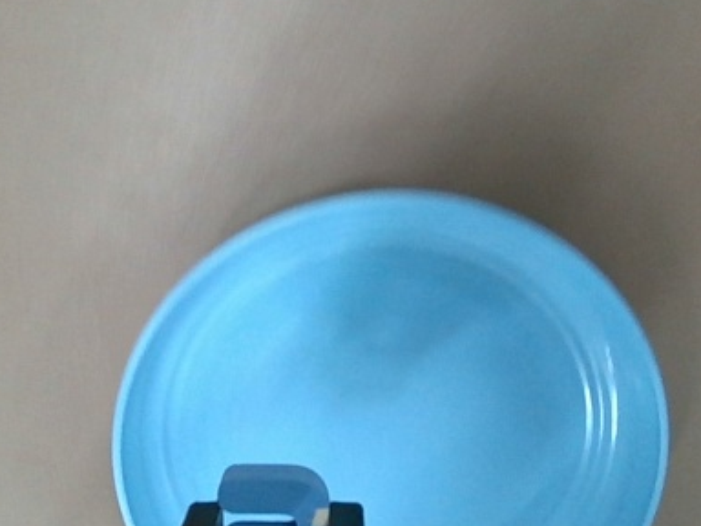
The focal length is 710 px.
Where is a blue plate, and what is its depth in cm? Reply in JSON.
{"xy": [415, 346], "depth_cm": 26.0}
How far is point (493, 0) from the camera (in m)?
0.239
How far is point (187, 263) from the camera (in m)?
0.261
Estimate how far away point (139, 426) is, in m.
0.256
